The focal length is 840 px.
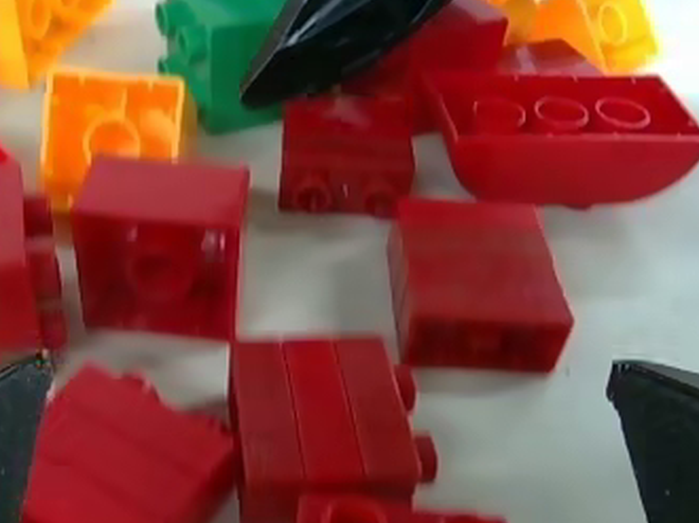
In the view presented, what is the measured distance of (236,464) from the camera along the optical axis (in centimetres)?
13.7

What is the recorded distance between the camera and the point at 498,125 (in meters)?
0.200

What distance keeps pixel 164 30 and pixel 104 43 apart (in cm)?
3.7

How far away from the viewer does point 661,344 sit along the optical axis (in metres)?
0.190

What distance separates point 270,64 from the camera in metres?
0.205

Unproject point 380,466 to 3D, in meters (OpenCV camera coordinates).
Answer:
(0.005, 0.033, 0.131)

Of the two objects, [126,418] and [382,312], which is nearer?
[126,418]

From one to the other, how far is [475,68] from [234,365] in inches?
4.72

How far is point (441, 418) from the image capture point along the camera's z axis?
168 millimetres

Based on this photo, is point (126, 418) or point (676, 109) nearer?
point (126, 418)

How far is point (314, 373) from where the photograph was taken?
0.146 metres

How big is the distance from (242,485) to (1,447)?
0.057 m

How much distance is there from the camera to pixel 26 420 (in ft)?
0.293

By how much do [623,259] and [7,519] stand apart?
16.6 cm

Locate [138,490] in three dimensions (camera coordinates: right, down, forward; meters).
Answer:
(-0.033, 0.036, 0.125)

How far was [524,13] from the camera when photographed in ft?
0.819

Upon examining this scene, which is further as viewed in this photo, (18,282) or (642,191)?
(642,191)

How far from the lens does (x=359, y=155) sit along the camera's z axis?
20.1 centimetres

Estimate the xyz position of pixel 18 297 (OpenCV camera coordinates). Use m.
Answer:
(-0.061, 0.006, 0.148)

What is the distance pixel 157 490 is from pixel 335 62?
122 mm
